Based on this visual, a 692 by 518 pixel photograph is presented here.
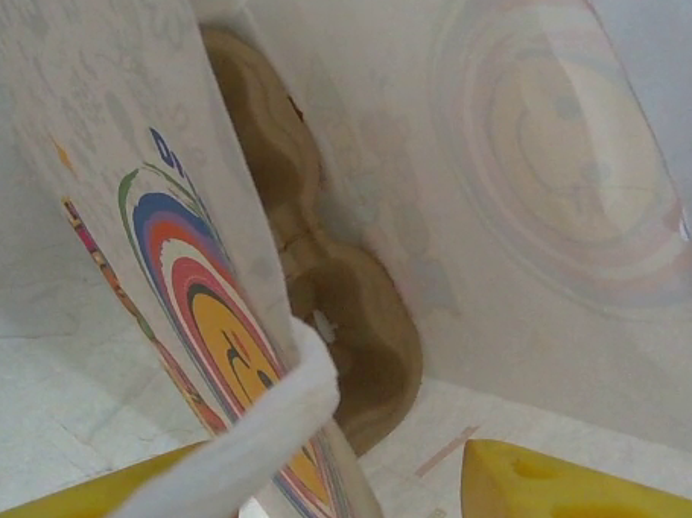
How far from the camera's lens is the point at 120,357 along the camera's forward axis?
0.944 feet

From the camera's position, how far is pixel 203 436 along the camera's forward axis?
306mm

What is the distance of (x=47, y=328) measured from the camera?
273 millimetres

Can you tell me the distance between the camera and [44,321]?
27.3cm

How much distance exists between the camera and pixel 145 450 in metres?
0.292

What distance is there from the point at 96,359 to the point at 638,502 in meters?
0.262

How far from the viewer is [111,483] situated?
76 mm

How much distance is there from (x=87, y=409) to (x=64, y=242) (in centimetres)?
7.9

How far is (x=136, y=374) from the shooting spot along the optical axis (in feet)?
0.955

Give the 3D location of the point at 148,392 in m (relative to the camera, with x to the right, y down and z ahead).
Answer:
(-0.097, 0.066, 0.294)

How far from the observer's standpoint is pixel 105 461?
283 mm

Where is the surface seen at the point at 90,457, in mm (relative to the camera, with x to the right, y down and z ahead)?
(-120, 94, 280)

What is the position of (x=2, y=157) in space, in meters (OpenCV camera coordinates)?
(-0.155, -0.046, 0.266)

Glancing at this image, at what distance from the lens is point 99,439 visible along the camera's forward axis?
28.2 centimetres
